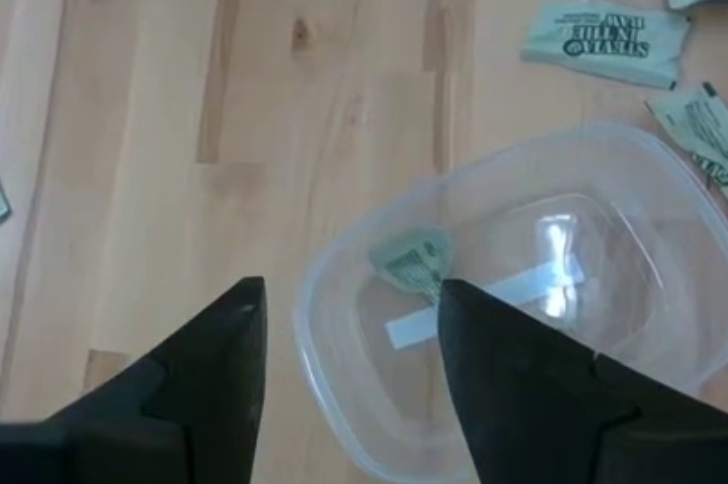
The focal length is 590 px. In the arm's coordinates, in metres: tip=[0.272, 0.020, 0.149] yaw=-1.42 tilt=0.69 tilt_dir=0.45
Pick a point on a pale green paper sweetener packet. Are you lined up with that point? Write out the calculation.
Pale green paper sweetener packet: at (598, 37)
Where the gripper would land if it went straight down: (412, 349)
Offset right in the image ≈ 0.088 m
Offset up in the image ≈ 0.126 m
Image right, in the arm's axes = (cos(yaw), sin(yaw)) = (cos(-1.42), sin(-1.42)) = (0.150, -0.989)
Image up, in the arm's axes = (-sin(yaw), cos(yaw)) = (0.989, 0.150)
Move = offset right × image right + offset up × image up = 0.088 × (0.150, -0.989) + 0.126 × (0.989, 0.150) = (0.138, -0.068) m
New position = tip + move = (0.272, 0.020) + (0.138, -0.068) = (0.410, -0.048) m
Length of the move = √(0.138² + (-0.068)²) = 0.154 m
Lined up (within 0.02 m)? 0.154 ≥ 0.02, so no
